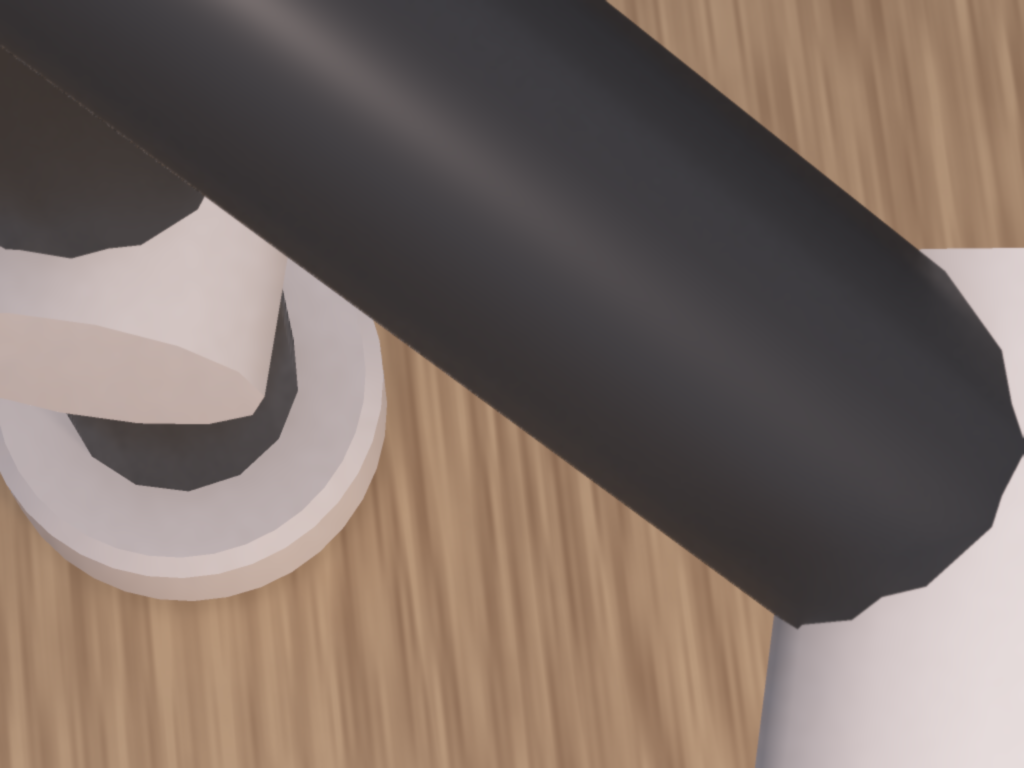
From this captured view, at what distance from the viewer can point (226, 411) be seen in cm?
67.4

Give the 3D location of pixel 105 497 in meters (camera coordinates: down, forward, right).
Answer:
(0.027, 0.804, -0.095)

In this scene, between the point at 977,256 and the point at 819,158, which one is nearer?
the point at 977,256

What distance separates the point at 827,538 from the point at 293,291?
0.349 meters

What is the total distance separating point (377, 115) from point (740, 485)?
7.6 cm

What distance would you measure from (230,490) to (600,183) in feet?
1.166

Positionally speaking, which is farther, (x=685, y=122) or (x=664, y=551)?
(x=664, y=551)

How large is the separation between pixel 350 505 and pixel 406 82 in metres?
0.382

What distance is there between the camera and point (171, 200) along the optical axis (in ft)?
2.054

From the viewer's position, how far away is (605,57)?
467 millimetres

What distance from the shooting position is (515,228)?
0.460 m

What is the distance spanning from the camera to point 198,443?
768 mm

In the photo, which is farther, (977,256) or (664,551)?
(664,551)

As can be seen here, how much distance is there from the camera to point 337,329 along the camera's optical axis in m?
0.815

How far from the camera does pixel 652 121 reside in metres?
0.468

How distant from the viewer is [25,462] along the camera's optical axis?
2.645ft

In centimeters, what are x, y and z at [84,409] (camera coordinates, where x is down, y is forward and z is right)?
(0.5, 68.9, -8.6)

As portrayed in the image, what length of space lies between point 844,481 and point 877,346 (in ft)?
0.064

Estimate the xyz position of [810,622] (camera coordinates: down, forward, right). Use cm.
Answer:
(3.5, 50.1, 4.3)

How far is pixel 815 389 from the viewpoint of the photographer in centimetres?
47.5

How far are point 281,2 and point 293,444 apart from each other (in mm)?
369
